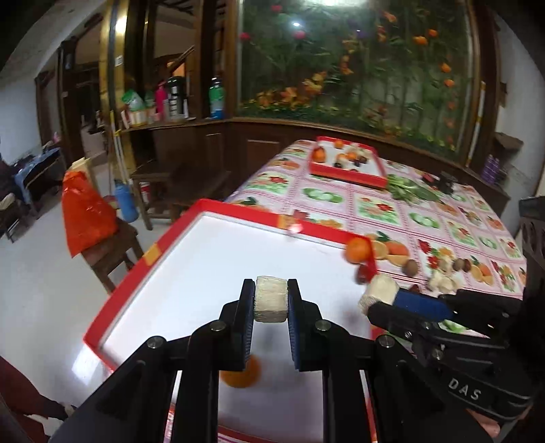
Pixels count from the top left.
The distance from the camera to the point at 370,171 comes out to 0.54 m.
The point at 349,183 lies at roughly 0.48 m from the camera.
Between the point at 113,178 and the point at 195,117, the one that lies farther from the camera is the point at 113,178.
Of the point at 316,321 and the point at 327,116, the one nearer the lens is the point at 316,321.
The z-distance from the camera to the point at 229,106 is 1.27 m.
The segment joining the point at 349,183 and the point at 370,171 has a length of 0.13 m.
